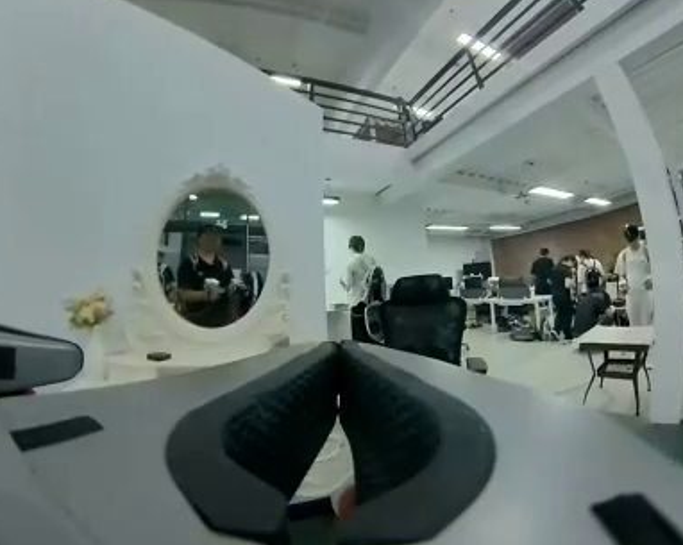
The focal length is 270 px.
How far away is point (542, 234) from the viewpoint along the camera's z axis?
530.9 cm

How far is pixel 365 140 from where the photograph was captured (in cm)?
309.6

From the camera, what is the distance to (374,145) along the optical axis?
314.4 centimetres

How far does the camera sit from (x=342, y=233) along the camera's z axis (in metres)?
4.35

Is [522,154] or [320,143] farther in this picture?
[522,154]

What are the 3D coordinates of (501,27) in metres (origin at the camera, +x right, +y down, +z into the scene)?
(1.928, -2.720, 2.054)

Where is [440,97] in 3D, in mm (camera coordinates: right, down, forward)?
(1487, -2490, 3277)

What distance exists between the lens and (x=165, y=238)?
0.98 meters

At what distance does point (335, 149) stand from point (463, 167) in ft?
5.65

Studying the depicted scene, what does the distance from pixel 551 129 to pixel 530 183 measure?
221.5 cm

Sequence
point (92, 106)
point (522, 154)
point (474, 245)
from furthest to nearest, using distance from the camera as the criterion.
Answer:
point (474, 245) > point (522, 154) > point (92, 106)

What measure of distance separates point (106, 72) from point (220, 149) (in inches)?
29.26

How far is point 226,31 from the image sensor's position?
3735 mm

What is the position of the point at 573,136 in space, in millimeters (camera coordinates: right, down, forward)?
(2697, -1402, 2288)

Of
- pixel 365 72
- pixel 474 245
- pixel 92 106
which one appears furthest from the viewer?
pixel 474 245

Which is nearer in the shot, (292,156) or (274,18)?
(292,156)

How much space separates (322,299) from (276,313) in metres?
0.22

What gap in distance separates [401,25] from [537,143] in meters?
3.18

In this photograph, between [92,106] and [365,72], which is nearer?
[92,106]

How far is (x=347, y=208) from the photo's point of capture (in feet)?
14.45

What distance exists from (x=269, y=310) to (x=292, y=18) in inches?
216.54

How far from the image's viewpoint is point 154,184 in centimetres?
93.8

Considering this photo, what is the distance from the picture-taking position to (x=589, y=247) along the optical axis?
4.56m
